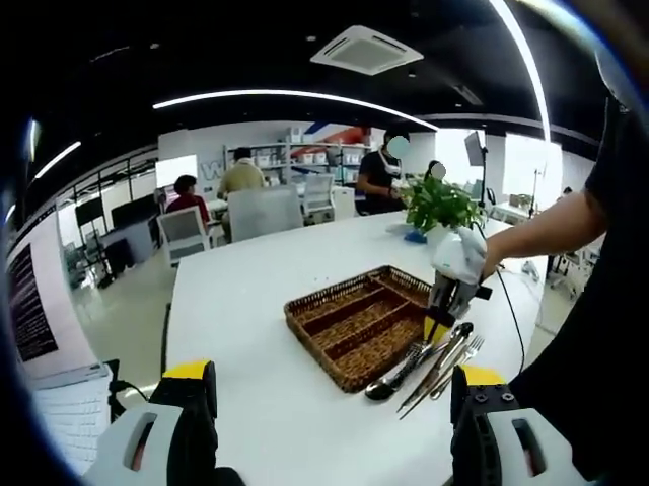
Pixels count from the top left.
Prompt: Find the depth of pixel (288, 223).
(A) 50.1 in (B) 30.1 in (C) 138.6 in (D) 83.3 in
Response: (A) 50.1 in

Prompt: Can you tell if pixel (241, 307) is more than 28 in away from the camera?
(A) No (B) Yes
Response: (A) No

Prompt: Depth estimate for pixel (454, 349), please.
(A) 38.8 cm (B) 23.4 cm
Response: (A) 38.8 cm

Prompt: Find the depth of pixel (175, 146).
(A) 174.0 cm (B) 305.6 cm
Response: (B) 305.6 cm

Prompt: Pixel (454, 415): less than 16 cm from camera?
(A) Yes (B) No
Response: (A) Yes

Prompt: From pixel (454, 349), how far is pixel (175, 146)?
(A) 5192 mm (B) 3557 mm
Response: (A) 5192 mm

